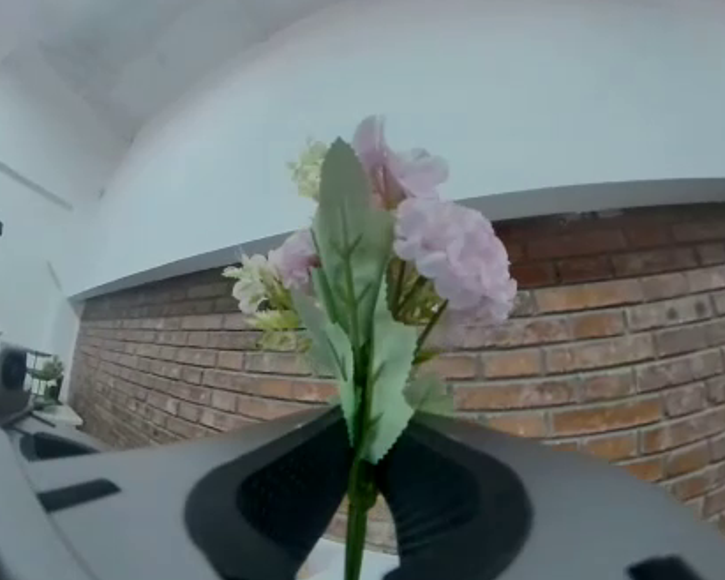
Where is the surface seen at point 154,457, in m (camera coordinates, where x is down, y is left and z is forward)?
(0.047, 0.058, 0.057)

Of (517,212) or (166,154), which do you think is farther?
(166,154)

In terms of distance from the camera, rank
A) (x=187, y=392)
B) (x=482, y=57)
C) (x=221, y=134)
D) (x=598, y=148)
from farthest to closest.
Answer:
(x=221, y=134)
(x=187, y=392)
(x=482, y=57)
(x=598, y=148)

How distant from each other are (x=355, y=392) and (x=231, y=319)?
76.2cm

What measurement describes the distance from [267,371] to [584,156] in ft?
2.739

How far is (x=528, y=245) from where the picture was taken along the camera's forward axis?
493mm

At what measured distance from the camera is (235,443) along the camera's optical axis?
70 mm

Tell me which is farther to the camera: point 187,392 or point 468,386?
point 187,392

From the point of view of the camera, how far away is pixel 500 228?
528 millimetres

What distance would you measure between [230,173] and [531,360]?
0.915m

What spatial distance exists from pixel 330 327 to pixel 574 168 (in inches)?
20.43

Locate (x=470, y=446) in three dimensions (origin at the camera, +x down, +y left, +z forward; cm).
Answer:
(4.6, -3.1, 6.8)

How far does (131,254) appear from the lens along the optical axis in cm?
90.9

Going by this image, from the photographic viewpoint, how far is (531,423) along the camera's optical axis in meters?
0.398

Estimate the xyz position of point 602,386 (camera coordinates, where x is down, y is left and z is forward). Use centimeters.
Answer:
(17.8, -42.7, 36.3)

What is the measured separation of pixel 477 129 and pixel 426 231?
0.526 meters

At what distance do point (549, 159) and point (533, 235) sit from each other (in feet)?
0.533

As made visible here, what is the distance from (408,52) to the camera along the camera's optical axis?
24.56 inches

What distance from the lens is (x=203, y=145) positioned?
35.32 inches

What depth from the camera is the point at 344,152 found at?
94 mm

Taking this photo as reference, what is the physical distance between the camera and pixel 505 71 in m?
0.480

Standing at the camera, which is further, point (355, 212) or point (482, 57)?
point (482, 57)

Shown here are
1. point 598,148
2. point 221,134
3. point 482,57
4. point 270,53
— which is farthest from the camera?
point 270,53
